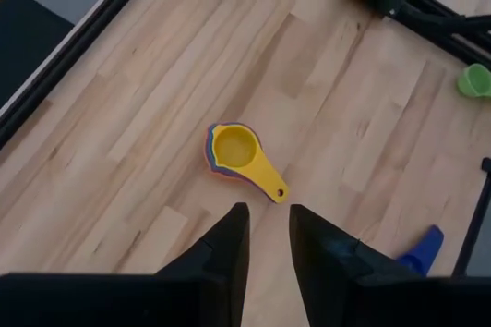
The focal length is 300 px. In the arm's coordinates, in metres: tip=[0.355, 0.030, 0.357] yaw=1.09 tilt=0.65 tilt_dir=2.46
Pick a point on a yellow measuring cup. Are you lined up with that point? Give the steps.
Yellow measuring cup: pixel (238, 161)
Spot straight below the gripper: (218, 248)
Gap right in the image ≈ 0.022 m
Gap up in the image ≈ 0.122 m
Image right, in the arm's axes = (cos(yaw), sin(yaw)) = (cos(1.09), sin(1.09)) = (0.462, 0.887)
Image up, in the arm's axes = (-sin(yaw), cos(yaw)) = (-0.887, 0.462)
Move = gap right × image right + gap up × image up = 0.022 × (0.462, 0.887) + 0.122 × (-0.887, 0.462) = (-0.098, 0.076) m
Goal = tip + move = (0.355, 0.030) + (-0.098, 0.076) = (0.257, 0.106) m
Length of the move = √((-0.098)² + 0.076²) = 0.124 m
Lined up (within 0.02 m)? 0.124 ≥ 0.02, so no
